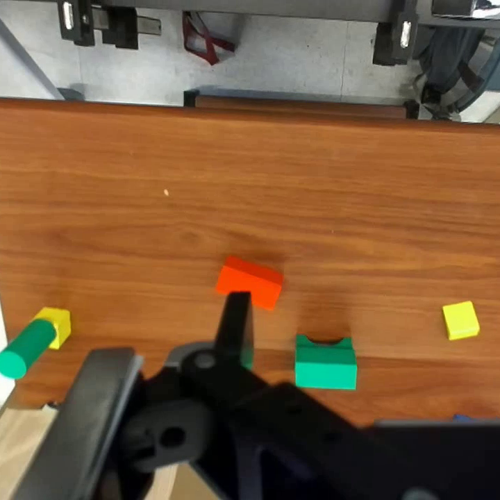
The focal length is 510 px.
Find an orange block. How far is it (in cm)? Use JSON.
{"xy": [249, 281], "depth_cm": 50.1}
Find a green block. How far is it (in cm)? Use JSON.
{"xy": [325, 371], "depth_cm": 49.4}
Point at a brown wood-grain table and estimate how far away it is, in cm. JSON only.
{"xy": [362, 174], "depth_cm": 48.1}
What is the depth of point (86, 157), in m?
0.49
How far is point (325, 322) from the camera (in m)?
0.54
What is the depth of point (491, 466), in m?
0.09
